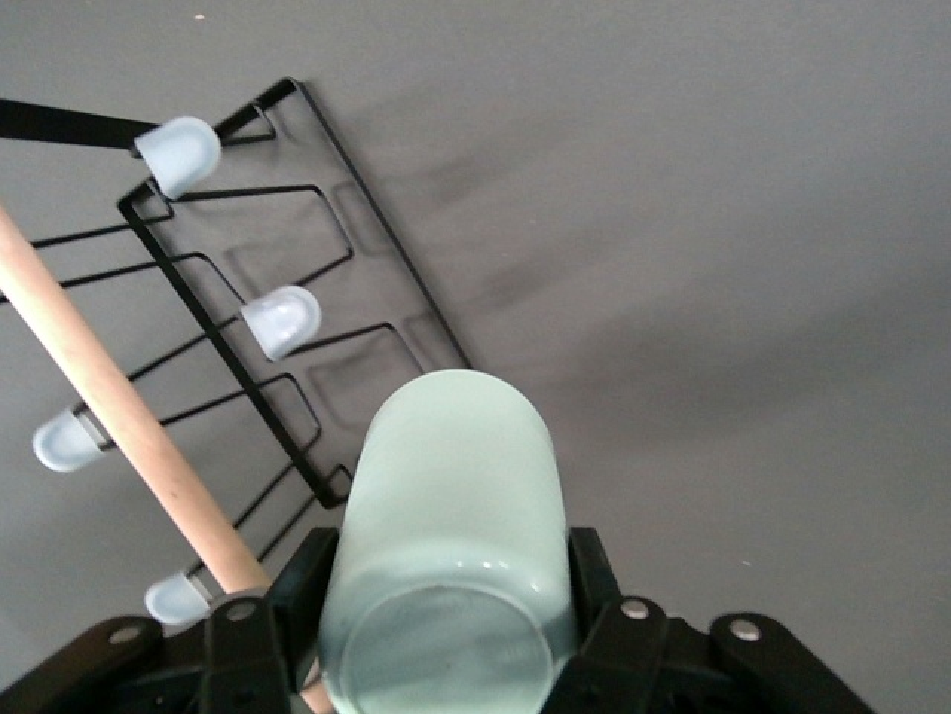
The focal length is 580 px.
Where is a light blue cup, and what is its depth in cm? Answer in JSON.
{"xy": [450, 616], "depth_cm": 11.6}
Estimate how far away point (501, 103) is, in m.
0.312
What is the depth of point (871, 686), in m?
0.398
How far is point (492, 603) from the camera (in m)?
0.115
